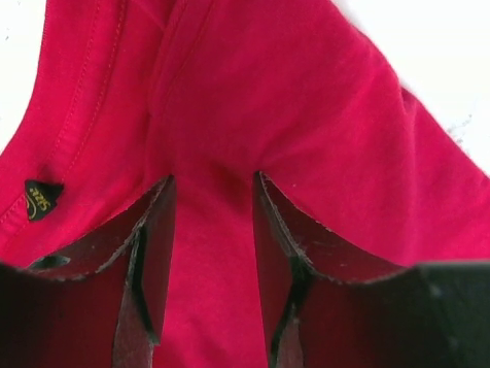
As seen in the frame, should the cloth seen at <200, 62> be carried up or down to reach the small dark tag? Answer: down
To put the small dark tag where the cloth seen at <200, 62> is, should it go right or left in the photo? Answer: right
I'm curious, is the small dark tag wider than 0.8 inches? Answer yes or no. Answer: no
